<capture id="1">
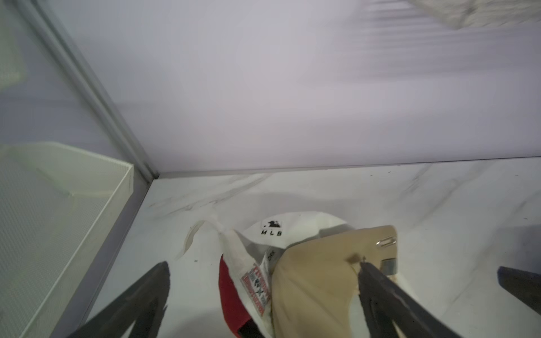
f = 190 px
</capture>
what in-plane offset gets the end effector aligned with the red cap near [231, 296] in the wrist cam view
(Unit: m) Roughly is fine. I'd say 0.04 m to the left and 0.12 m down.
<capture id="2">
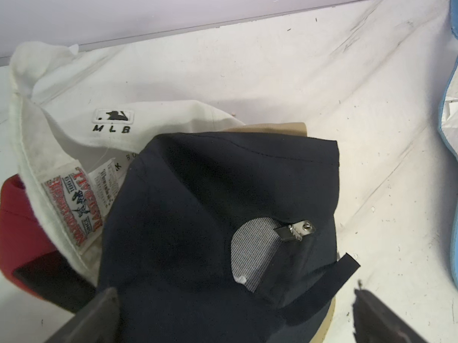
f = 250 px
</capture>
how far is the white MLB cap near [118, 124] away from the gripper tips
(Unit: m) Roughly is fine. Close to 0.16 m.
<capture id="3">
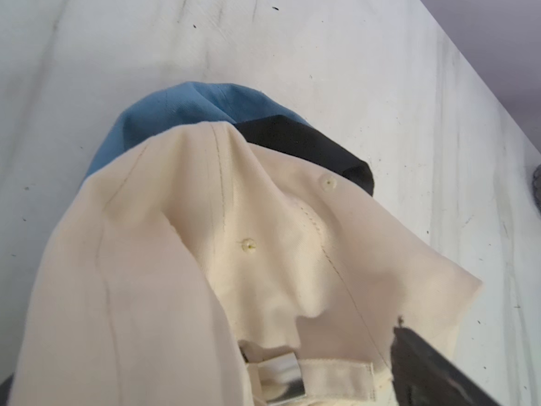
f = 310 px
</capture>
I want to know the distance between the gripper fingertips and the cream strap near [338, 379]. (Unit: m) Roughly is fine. My estimate: 0.09 m.
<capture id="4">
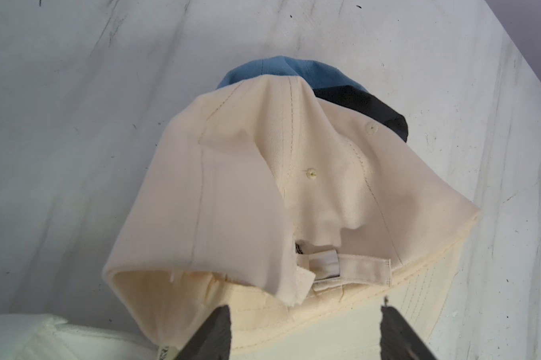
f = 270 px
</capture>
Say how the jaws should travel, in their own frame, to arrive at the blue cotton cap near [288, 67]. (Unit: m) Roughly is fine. About 0.02 m to the left, 0.05 m up and 0.21 m forward.
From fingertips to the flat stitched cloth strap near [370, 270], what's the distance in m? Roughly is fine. That's about 0.10 m.
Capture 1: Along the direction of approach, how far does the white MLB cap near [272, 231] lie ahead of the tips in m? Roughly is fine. Around 0.12 m to go.
